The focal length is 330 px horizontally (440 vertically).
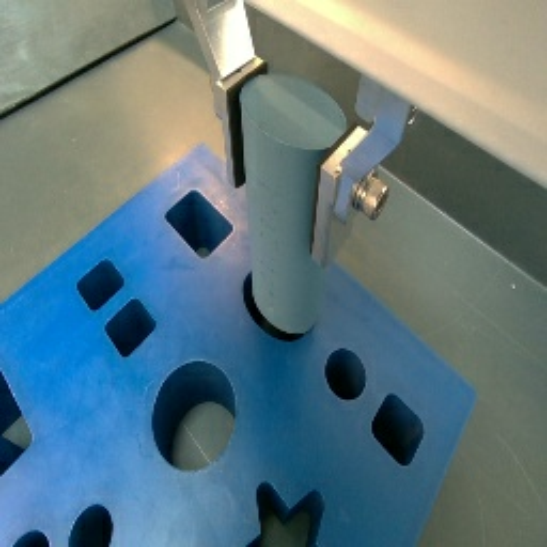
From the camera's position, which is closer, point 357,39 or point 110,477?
point 357,39

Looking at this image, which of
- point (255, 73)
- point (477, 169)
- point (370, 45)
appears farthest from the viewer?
point (477, 169)

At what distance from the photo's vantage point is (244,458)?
16.4 centimetres

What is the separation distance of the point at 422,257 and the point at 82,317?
0.260 meters

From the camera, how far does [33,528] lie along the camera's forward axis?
148 millimetres

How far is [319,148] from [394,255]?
0.648 ft

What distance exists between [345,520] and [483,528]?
0.351ft

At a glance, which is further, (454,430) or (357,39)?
(454,430)

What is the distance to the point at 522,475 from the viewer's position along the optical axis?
211mm

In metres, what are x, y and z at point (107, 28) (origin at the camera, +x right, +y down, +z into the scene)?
(-0.198, -0.228, 0.411)

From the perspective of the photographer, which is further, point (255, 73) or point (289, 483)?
point (289, 483)

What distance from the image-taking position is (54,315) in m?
0.196

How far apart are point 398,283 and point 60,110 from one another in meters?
0.378

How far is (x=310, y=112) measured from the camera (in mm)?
122

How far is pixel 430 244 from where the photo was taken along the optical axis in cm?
29.2

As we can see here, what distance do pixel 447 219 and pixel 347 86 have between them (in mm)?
135

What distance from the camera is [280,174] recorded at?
120mm

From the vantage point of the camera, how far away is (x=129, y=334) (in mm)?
213

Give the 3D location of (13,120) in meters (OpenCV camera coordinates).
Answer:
(-0.274, -0.124, 0.356)

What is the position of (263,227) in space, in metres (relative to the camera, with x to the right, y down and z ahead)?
(-0.001, -0.014, 0.140)

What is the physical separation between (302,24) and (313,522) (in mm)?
179

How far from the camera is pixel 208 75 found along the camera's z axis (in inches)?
15.81

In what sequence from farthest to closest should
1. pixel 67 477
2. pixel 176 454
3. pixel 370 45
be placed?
pixel 176 454 > pixel 67 477 > pixel 370 45
